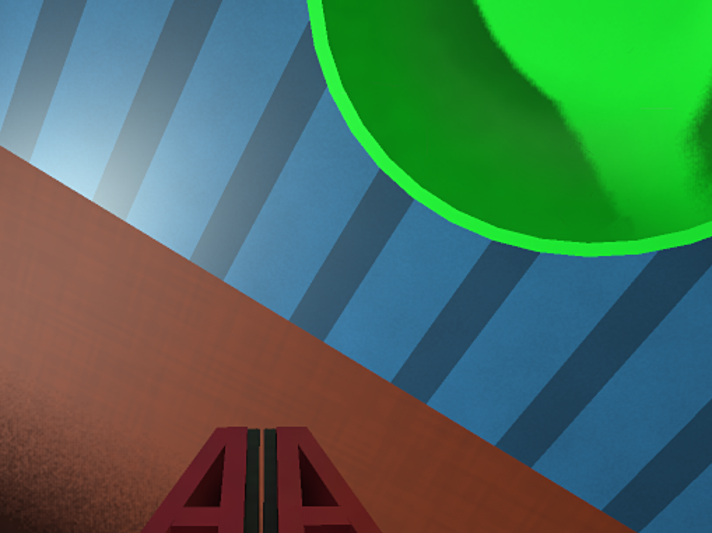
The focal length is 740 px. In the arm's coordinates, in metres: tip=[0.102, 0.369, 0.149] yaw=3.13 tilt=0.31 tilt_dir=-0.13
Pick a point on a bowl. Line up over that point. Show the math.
Bowl: pixel (602, 39)
Where the gripper would land: (367, 238)
Offset right in the image ≈ 0.050 m
Offset up in the image ≈ 0.056 m
Image right, in the arm's axes = (cos(yaw), sin(yaw)) = (cos(3.13), sin(3.13)) = (-1.000, 0.012)
Image up, in the arm's axes = (-sin(yaw), cos(yaw)) = (-0.012, -1.000)
Move = offset right × image right + offset up × image up = 0.050 × (-1.000, 0.012) + 0.056 × (-0.012, -1.000) = (-0.051, -0.055) m
Target = tip + move = (0.102, 0.369) + (-0.051, -0.055) = (0.051, 0.314) m
Length of the move = √((-0.051)² + (-0.055)²) = 0.075 m
Lined up before the move (within 0.02 m)? 0.075 ≥ 0.02, so no
